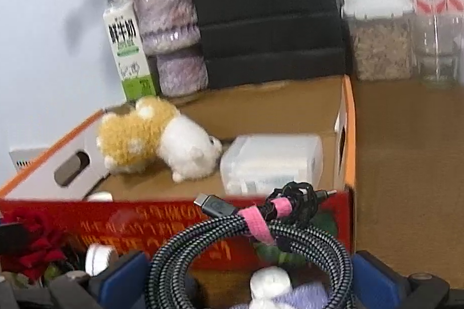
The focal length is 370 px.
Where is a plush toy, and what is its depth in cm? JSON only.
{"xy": [155, 129], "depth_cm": 40.5}
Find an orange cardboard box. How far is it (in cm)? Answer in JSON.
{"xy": [150, 208], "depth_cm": 25.4}
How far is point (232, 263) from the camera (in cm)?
26.6
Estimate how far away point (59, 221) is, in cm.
28.9
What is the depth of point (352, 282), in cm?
12.3
